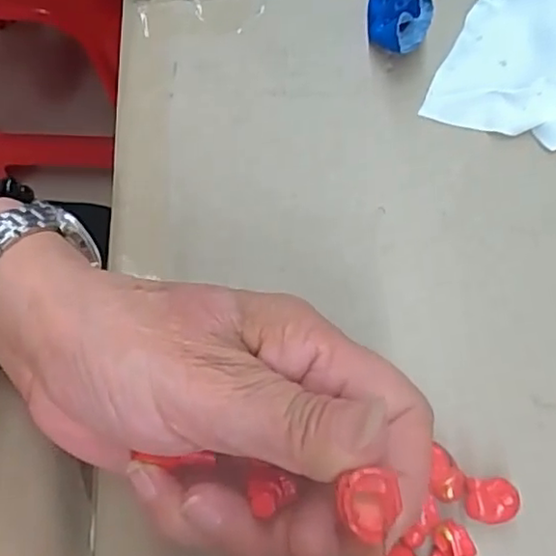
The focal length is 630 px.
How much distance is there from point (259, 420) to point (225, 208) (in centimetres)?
11.7

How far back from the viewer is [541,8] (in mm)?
282

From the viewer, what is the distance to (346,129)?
10.63 inches

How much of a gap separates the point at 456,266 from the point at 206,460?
0.126 m

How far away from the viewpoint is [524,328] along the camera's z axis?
0.838 feet

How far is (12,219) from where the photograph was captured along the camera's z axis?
0.213m

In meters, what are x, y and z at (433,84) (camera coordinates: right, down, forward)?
(0.069, -0.085, 0.275)

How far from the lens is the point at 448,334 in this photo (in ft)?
0.829

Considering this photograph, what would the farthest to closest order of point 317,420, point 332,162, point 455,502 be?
point 332,162
point 455,502
point 317,420

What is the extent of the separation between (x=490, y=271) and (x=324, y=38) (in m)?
0.126

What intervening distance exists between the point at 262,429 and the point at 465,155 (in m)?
0.156

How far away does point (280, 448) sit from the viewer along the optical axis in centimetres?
17.3

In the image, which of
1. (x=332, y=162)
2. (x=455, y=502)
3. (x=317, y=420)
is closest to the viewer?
(x=317, y=420)

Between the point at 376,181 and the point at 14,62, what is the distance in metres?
1.051

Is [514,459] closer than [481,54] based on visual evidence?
Yes

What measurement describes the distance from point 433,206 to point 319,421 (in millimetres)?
125

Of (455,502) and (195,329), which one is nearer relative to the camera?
(195,329)

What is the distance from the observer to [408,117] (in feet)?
0.893

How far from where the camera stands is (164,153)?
27.8 centimetres

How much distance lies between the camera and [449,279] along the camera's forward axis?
25.8 cm

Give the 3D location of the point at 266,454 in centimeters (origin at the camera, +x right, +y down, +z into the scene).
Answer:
(-0.3, 4.6, 17.5)

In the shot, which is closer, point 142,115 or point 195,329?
point 195,329

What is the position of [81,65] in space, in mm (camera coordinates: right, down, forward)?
(-345, -373, 1068)
